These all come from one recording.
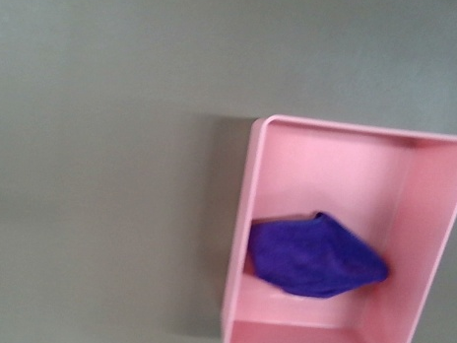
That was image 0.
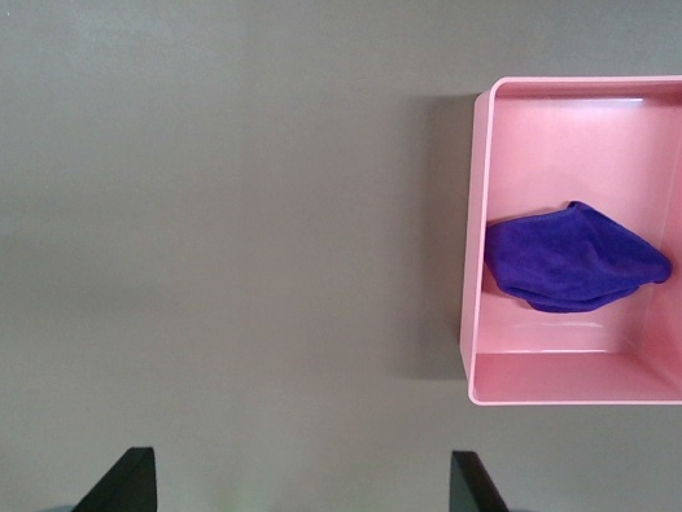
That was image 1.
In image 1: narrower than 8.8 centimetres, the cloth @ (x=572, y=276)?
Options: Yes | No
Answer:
No
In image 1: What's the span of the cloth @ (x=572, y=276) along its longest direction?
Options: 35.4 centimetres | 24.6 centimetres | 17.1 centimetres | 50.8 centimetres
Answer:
17.1 centimetres
